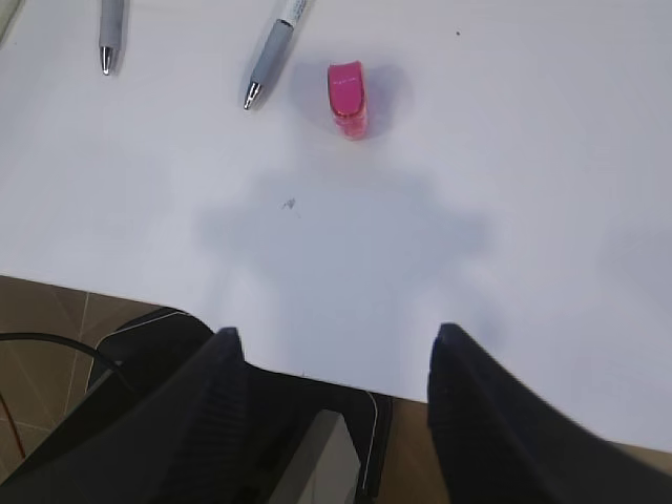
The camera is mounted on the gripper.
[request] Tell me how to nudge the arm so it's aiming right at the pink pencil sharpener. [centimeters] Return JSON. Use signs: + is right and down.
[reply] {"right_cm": 1.1, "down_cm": -3.4}
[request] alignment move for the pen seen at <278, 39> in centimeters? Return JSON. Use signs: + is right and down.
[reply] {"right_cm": -2.7, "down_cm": -5.0}
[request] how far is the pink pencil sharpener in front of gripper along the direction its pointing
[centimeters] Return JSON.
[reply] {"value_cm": 18.4}
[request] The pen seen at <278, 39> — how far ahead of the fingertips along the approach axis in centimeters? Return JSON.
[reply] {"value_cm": 22.6}
